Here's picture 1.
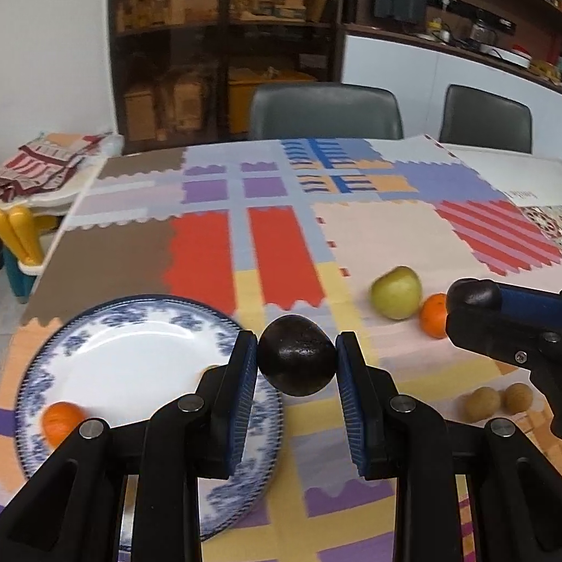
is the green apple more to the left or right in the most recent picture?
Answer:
right
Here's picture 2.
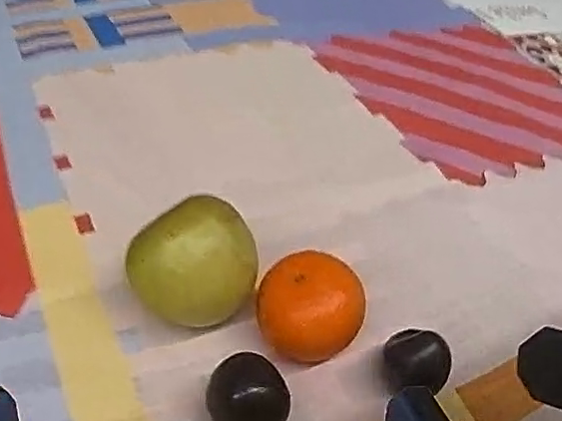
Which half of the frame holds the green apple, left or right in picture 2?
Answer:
left
